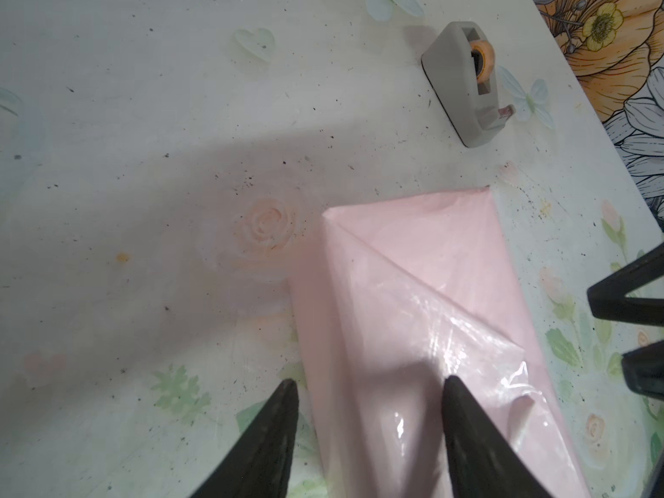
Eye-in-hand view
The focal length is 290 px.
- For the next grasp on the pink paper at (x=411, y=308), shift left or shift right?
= right
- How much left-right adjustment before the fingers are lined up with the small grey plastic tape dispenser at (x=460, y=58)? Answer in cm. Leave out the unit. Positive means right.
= 9.7
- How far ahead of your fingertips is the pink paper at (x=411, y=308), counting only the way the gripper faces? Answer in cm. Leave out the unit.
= 1.6
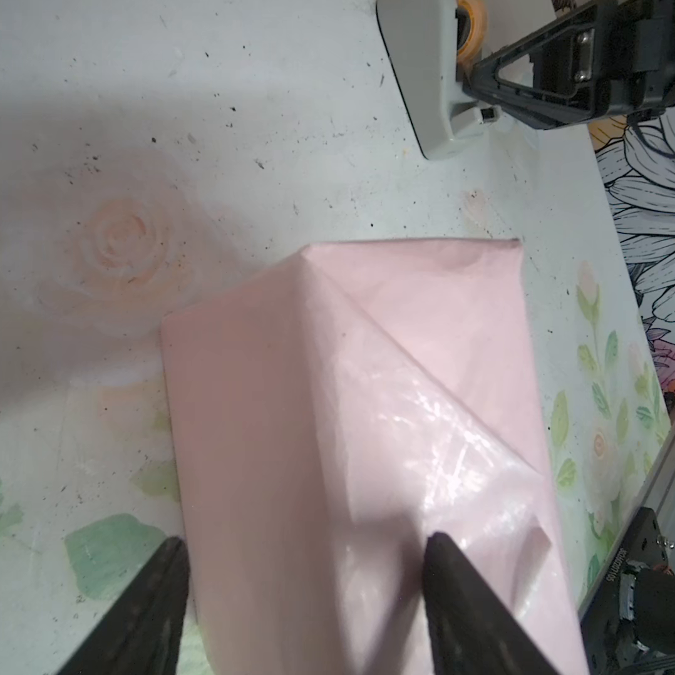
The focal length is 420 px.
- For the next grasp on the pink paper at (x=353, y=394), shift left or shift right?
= right
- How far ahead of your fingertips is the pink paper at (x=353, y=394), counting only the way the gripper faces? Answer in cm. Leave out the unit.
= 0.9
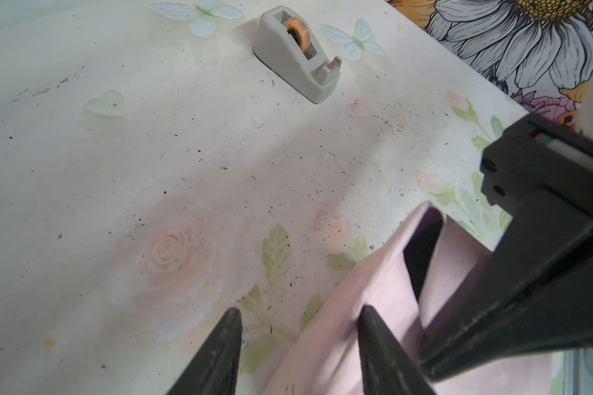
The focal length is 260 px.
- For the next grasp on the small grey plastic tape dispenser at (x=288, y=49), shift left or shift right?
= left
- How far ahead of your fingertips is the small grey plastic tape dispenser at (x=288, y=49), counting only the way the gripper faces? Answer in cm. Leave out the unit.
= 28.9
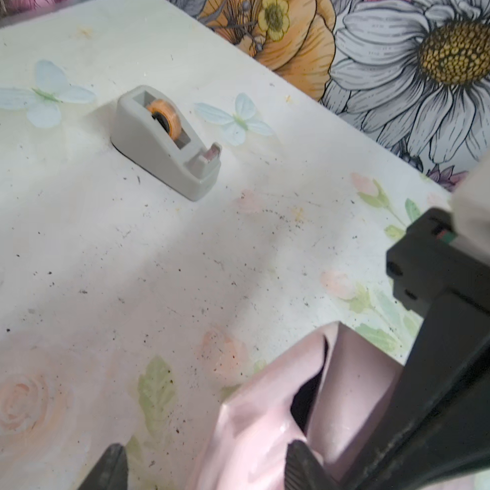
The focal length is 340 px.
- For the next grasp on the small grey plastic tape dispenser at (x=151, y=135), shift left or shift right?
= left
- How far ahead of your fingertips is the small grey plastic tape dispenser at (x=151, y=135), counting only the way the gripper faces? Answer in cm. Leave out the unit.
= 29.5
